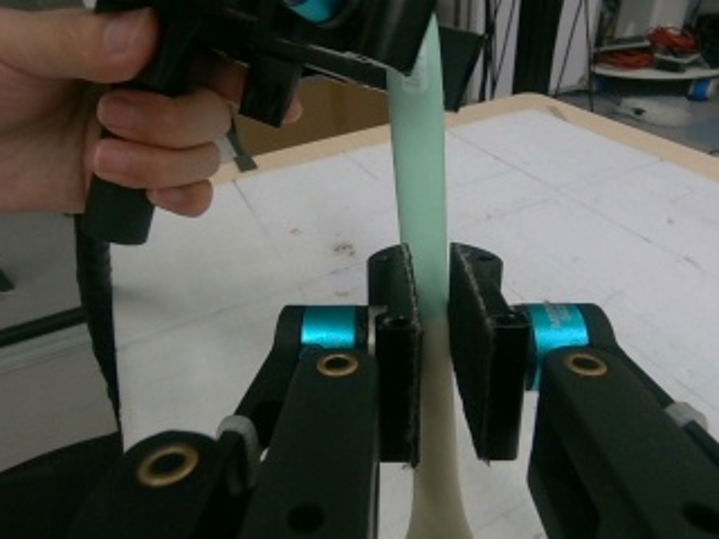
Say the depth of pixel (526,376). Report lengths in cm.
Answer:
7.5 centimetres
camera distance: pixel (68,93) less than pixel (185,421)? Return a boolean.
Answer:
True
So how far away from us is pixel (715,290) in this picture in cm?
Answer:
30.8 centimetres
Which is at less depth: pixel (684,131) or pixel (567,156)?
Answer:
Pixel (567,156)
